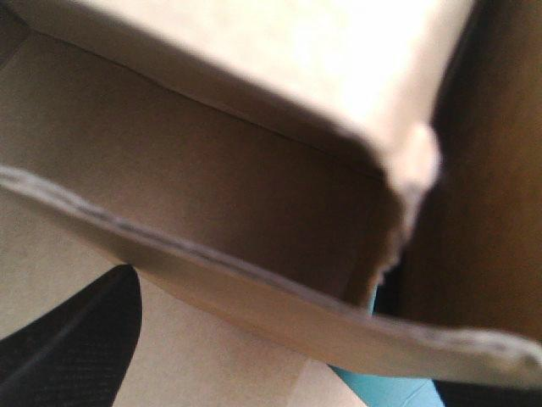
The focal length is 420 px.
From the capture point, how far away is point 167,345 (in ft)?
0.722

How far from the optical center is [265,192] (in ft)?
0.800

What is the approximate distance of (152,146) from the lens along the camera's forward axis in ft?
0.853

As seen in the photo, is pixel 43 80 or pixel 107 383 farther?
pixel 43 80

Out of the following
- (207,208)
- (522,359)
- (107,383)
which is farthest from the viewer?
(207,208)

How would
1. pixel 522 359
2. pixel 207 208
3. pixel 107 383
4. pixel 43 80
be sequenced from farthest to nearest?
1. pixel 43 80
2. pixel 207 208
3. pixel 107 383
4. pixel 522 359

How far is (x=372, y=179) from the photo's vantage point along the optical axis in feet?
0.788

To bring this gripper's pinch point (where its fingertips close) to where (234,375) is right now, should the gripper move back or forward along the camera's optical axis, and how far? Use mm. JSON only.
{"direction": "forward", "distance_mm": 90}

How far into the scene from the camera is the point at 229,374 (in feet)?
0.698

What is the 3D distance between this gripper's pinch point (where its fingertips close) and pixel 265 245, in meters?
0.112

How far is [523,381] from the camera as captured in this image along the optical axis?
0.072 meters

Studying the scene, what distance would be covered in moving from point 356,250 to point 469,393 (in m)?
0.136

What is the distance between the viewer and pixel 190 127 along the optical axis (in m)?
0.262

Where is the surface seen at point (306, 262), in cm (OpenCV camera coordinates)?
(2.0, 4.3, 22.9)

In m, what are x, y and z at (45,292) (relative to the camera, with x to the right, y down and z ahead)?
(-0.127, 0.061, 0.238)

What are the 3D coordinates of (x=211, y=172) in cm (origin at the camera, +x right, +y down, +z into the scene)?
(-3.5, -0.7, 25.1)

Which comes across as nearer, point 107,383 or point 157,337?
point 107,383

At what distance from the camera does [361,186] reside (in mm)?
239

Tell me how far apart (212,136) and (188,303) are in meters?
0.099

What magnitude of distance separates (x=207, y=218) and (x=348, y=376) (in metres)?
0.111

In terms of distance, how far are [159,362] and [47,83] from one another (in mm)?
194

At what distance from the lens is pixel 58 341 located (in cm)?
8.0

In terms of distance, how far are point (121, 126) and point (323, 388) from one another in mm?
191

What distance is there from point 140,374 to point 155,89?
16.9cm

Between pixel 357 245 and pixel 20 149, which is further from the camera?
pixel 20 149

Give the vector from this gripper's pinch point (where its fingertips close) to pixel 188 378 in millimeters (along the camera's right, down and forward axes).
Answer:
(-43, 67, 92)

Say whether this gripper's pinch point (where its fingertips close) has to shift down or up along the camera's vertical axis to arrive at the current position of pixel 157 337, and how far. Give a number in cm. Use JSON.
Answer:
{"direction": "down", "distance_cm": 4.9}
